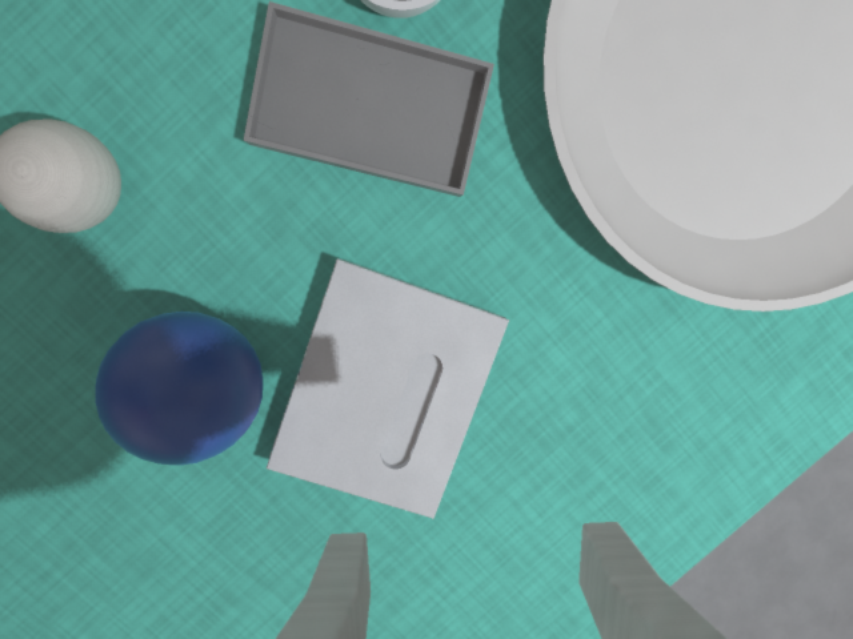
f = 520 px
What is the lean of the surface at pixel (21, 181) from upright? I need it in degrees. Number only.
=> 79
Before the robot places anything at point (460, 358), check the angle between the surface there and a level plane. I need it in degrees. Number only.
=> 0
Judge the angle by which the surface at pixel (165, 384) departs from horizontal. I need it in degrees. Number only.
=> 21
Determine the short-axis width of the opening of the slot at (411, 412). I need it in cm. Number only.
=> 1.3
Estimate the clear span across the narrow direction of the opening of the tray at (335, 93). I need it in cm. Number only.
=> 4.8
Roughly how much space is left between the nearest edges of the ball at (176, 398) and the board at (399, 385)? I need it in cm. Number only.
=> 1.2
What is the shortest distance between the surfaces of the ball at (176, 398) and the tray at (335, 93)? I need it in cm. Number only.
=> 6.9
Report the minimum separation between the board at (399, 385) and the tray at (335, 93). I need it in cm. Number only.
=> 3.7
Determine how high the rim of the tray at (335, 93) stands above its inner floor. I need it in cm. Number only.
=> 0.8
